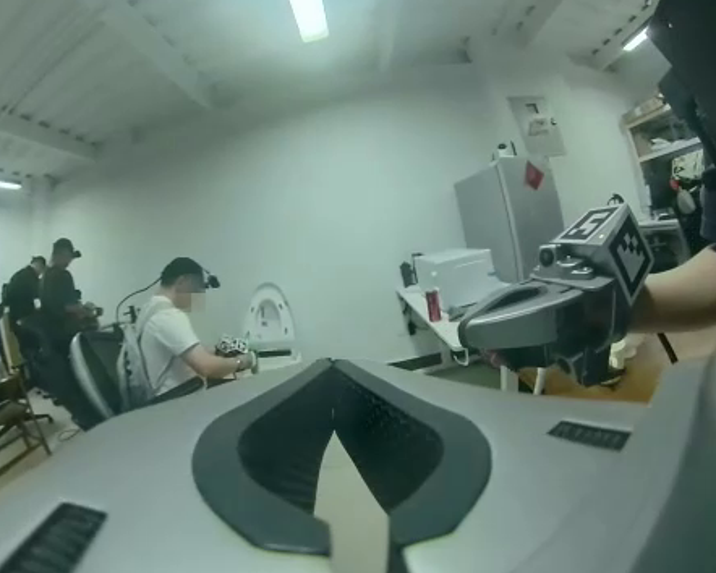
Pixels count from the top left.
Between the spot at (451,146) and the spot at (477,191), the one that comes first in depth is the spot at (477,191).
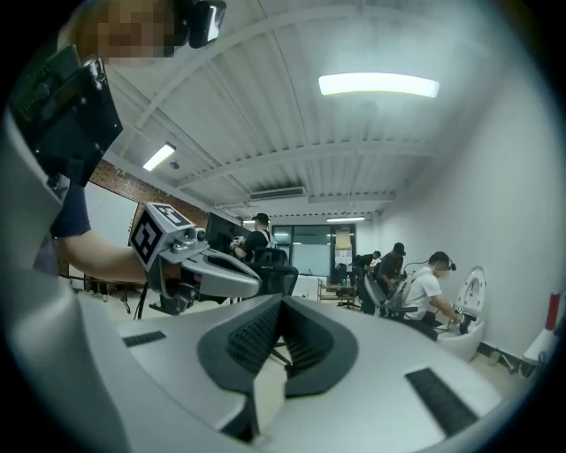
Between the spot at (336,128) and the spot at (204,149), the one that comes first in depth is the spot at (336,128).
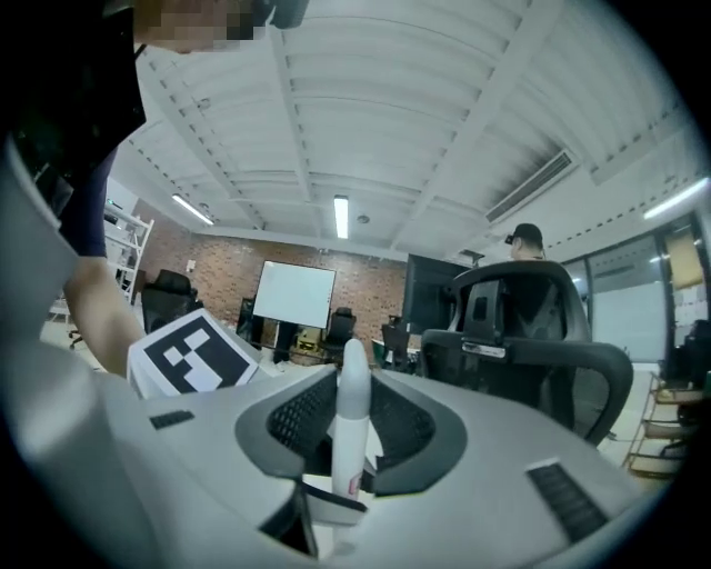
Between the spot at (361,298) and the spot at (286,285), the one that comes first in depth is the spot at (286,285).
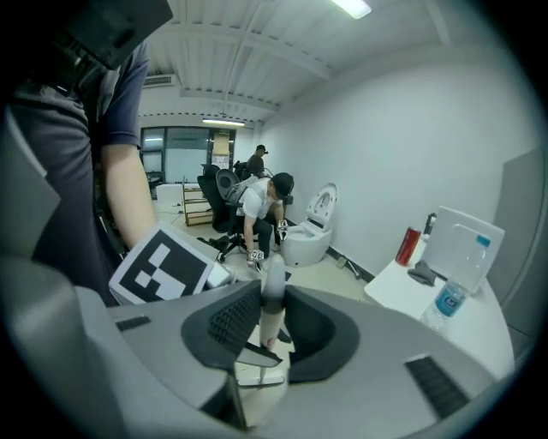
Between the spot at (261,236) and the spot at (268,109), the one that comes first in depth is the spot at (261,236).
